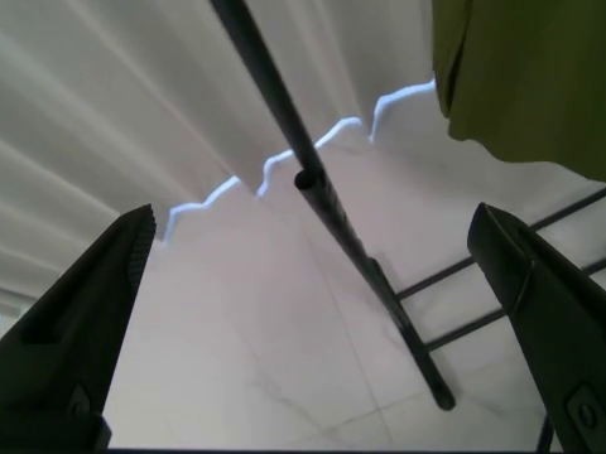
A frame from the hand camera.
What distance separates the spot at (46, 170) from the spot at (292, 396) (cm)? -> Roughly 86.9 centimeters.
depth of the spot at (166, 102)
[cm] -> Roughly 99.5 centimeters.
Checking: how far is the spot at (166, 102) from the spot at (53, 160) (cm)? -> Roughly 33.9 centimeters.
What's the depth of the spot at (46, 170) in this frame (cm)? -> Roughly 102.2 centimeters.
